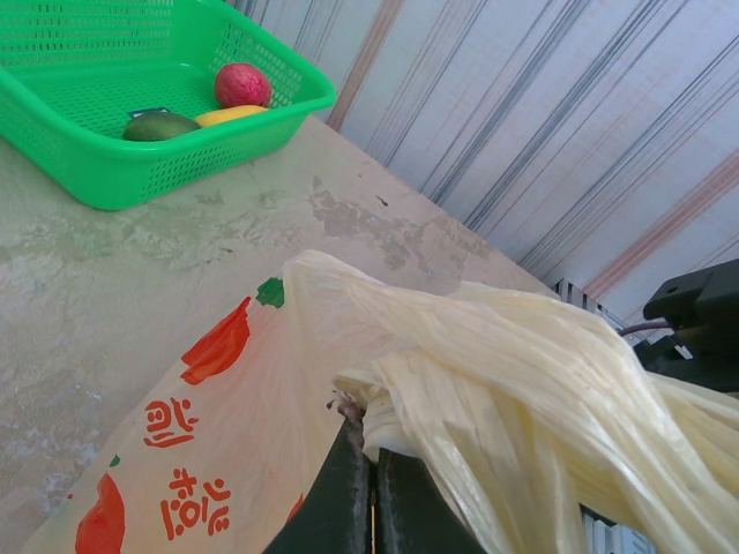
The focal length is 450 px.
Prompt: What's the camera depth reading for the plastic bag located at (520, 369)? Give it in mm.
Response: Roughly 98 mm.

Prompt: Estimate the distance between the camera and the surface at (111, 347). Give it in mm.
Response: 318 mm or so.

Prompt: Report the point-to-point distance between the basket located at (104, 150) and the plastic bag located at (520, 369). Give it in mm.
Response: My estimate is 330 mm.

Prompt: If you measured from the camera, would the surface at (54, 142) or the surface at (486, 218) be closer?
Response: The surface at (54, 142) is the nearer one.

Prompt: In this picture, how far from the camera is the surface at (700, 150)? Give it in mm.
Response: Roughly 599 mm from the viewpoint.

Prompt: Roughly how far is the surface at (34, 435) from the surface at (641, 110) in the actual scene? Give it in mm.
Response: About 738 mm.

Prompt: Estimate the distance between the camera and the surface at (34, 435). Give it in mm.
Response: Approximately 262 mm.

